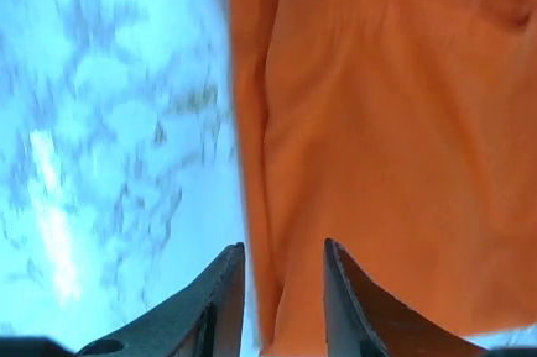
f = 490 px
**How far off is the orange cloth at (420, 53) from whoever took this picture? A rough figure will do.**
22 centimeters

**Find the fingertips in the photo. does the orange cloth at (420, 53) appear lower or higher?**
higher

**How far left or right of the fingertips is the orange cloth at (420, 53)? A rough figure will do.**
6 centimeters to the right

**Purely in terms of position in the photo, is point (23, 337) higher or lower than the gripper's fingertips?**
lower

